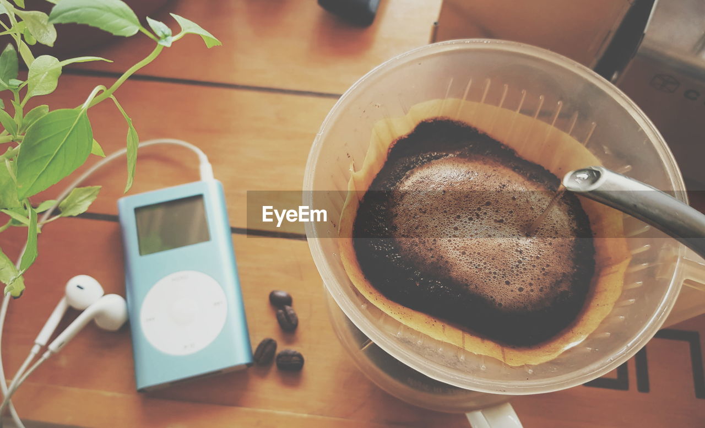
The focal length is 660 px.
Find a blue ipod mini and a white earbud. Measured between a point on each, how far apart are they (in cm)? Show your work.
Blue ipod mini: pixel (183, 284), depth ~ 28.4 cm
White earbud: pixel (97, 312), depth ~ 27.6 cm
Gap in the image plane ~ 3.6 cm
Depth gap = 28.4 - 27.6 = 0.8 cm
Straight-line distance = sqrt(gap in the image plane**2 + depth gap**2) = sqrt(3.6**2 + 0.8**2) = 3.7 cm
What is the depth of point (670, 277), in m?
0.243
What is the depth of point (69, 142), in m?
0.182
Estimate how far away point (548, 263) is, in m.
0.267
